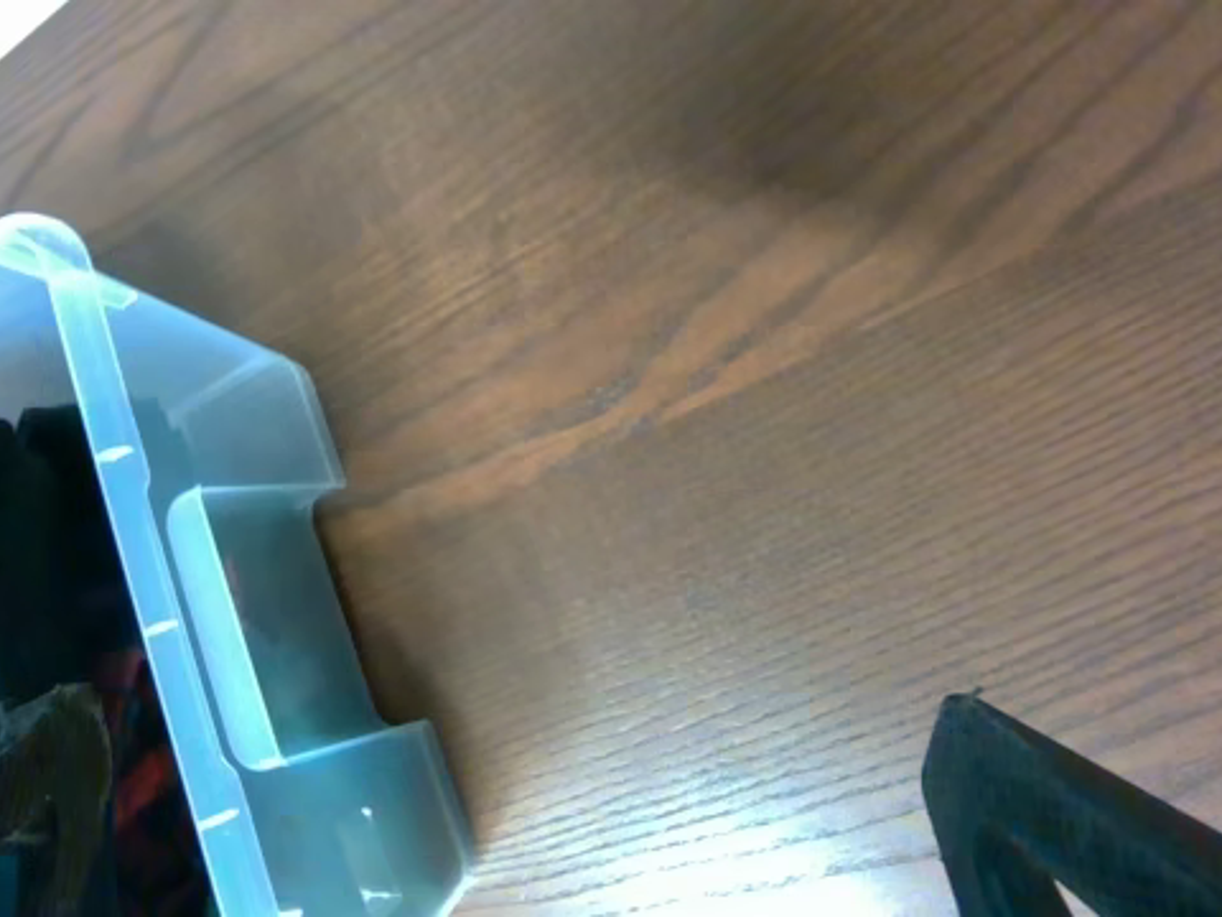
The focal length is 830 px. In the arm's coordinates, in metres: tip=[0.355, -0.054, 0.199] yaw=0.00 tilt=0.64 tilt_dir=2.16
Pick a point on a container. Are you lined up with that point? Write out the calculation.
Container: pixel (19, 332)
Going straight down, the gripper lands at: (748, 606)
Error right in the image ≈ -0.227 m
Error up in the image ≈ 0.092 m
Image right, in the arm's axes = (cos(yaw), sin(yaw)) = (cos(0.00), sin(0.00)) = (1.000, 0.000)
Image up, in the arm's axes = (-sin(yaw), cos(yaw)) = (0.000, 1.000)
Move = error right × image right + error up × image up = -0.227 × (1.000, 0.000) + 0.092 × (0.000, 1.000) = (-0.227, 0.092) m
New position = tip + move = (0.355, -0.054) + (-0.227, 0.092) = (0.128, 0.038) m
Length of the move = √((-0.227)² + 0.092²) = 0.245 m
Lined up (within 0.02 m)? 0.245 ≥ 0.02, so no
